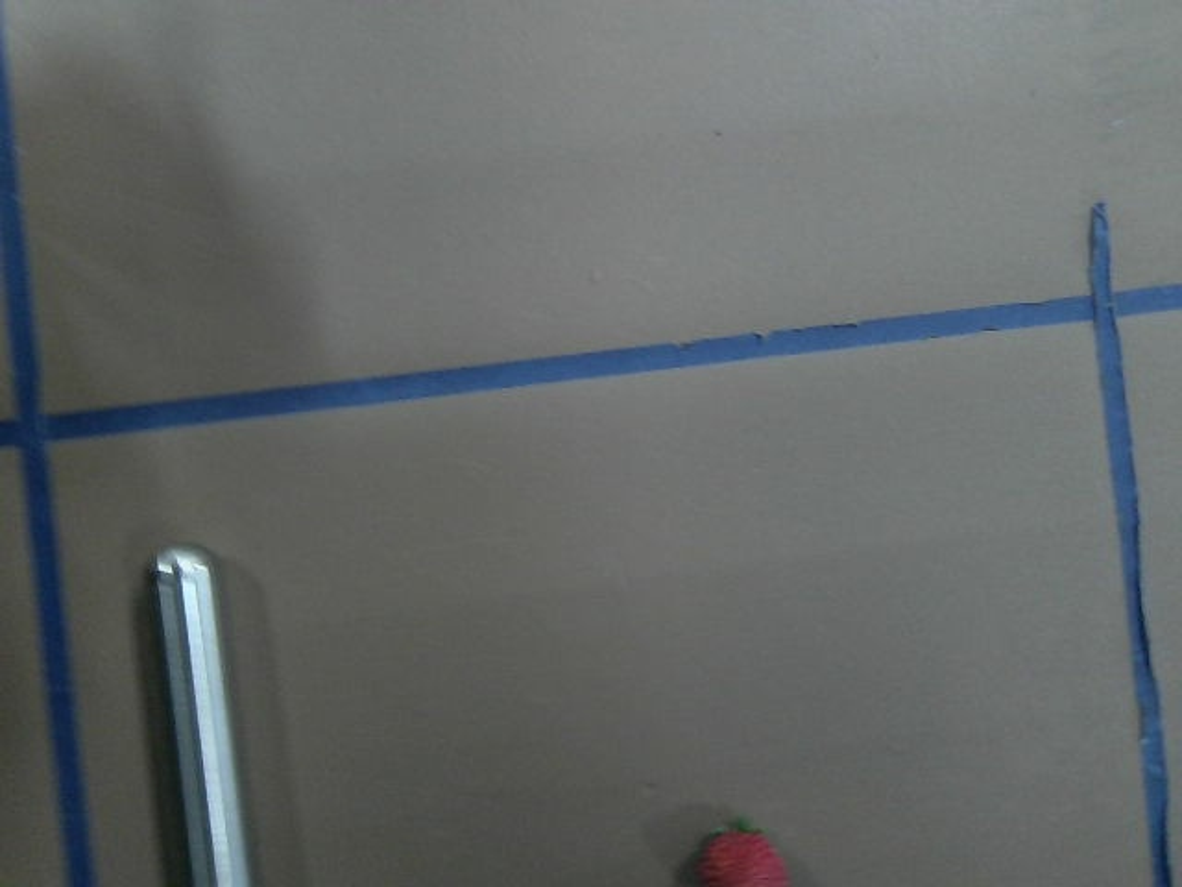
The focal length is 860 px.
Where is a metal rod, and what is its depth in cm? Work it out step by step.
Location: (194, 660)
Endpoints: (173, 721), (230, 714)
Size in pixels = sqrt((230 - 173)**2 + (721 - 714)**2) = 57 px
Physical size ~ 1.9 cm
Distance = focal length * physical size / size in pixels = 860 * 1.9 / 57 = 28.7 cm
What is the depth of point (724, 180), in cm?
32.1
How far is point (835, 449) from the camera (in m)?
0.32
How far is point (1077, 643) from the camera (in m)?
0.33
